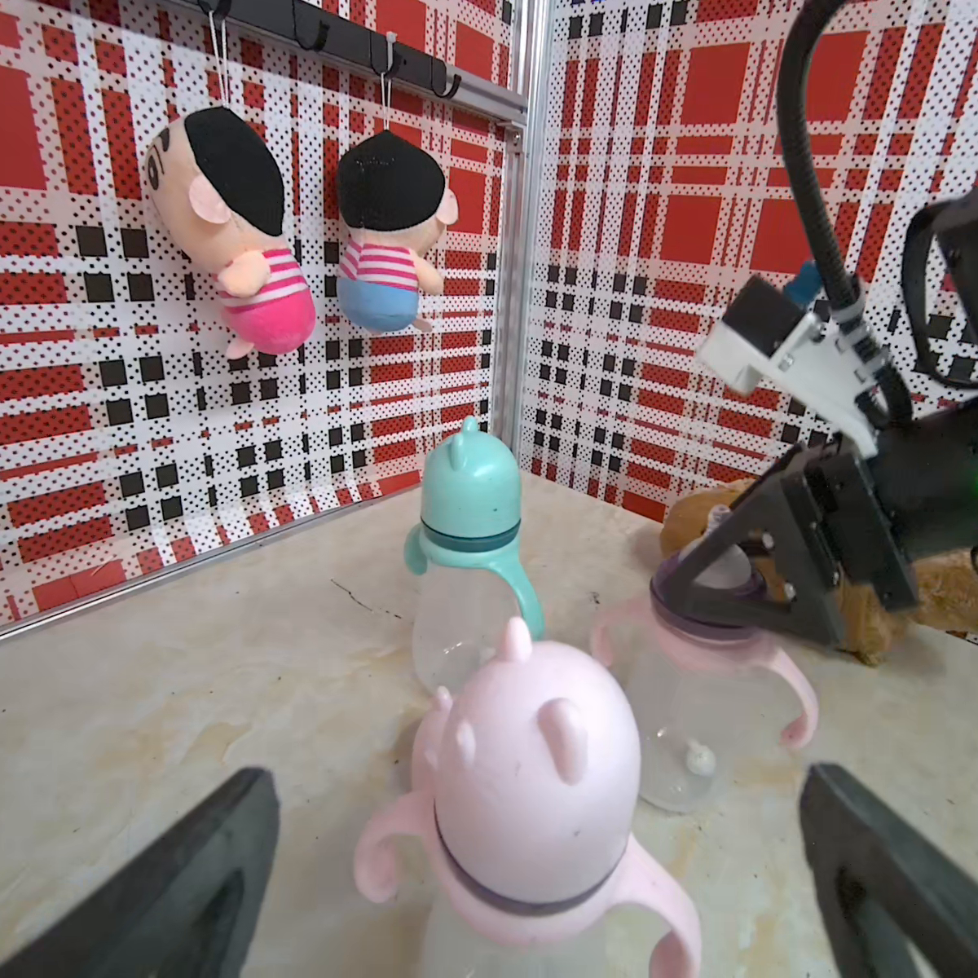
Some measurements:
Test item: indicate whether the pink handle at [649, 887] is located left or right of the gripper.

I'd say right.

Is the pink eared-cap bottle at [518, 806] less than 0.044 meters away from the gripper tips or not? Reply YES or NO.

NO

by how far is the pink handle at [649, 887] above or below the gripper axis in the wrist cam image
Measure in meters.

0.108 meters down in the wrist view.

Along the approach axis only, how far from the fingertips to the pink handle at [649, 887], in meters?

That'd be 0.044 meters.

